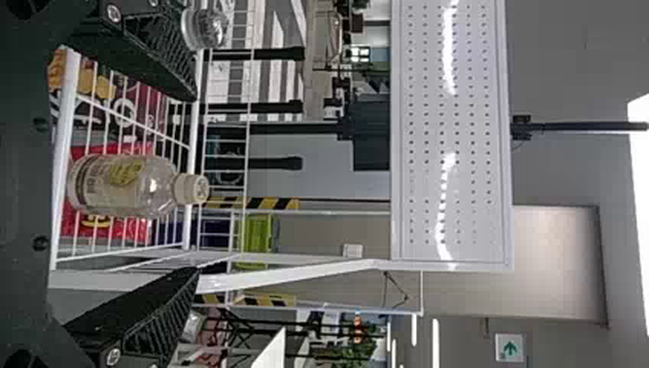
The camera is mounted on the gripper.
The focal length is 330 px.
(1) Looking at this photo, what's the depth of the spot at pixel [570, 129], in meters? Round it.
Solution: 1.29 m
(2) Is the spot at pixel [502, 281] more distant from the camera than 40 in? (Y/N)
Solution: Y
